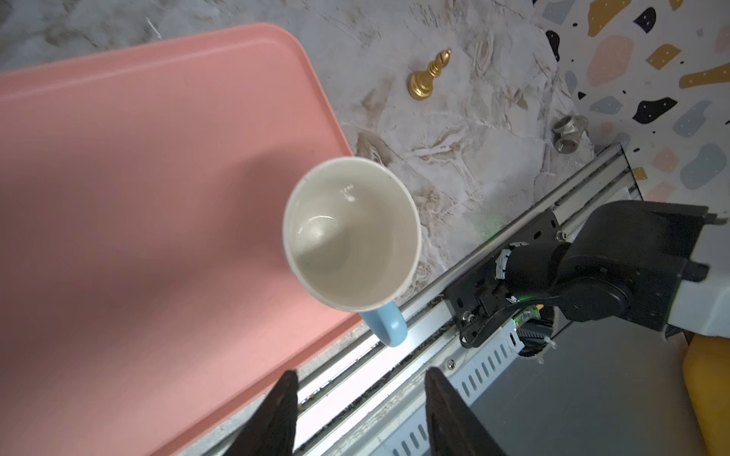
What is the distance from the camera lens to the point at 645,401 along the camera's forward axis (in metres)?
0.381

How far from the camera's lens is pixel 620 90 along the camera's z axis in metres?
0.392

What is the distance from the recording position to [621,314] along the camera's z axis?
8.06 inches

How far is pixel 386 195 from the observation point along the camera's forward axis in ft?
0.556

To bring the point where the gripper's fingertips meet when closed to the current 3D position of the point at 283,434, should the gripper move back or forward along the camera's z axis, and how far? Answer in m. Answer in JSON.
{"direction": "back", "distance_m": 0.018}

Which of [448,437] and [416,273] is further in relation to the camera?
[416,273]

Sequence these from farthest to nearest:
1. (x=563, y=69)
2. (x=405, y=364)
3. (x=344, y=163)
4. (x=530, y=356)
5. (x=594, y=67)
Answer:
(x=563, y=69) → (x=594, y=67) → (x=530, y=356) → (x=405, y=364) → (x=344, y=163)

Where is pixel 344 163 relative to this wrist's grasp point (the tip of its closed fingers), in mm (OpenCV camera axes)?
(-9, -92, 53)

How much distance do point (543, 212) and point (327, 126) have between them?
300 mm

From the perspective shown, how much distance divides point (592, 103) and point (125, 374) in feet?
2.221

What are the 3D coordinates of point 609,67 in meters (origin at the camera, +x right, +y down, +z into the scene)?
(0.379, -0.247, 0.390)

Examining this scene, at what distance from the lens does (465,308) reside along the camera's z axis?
0.926 ft

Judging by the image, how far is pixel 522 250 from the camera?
0.285 metres

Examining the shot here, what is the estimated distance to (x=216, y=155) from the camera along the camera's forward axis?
0.220 meters

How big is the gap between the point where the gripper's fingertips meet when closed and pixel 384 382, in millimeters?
188

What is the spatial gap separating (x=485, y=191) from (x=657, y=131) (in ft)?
1.009

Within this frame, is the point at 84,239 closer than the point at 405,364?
Yes

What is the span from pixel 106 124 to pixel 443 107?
1.057 ft

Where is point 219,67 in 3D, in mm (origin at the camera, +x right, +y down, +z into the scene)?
(-125, -143, 226)

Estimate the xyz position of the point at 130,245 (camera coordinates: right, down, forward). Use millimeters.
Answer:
(-175, 3, 195)

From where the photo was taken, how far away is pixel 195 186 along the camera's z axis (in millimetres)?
212

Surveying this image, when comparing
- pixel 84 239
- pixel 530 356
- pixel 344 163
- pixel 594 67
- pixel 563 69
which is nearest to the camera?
pixel 344 163

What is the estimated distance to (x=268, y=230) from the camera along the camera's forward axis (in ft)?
0.748

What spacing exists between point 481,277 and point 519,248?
0.175ft

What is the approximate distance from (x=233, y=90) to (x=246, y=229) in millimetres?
117

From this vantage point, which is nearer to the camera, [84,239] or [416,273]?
[84,239]

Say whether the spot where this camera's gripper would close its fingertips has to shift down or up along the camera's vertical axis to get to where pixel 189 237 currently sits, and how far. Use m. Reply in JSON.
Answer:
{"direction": "up", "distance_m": 0.053}
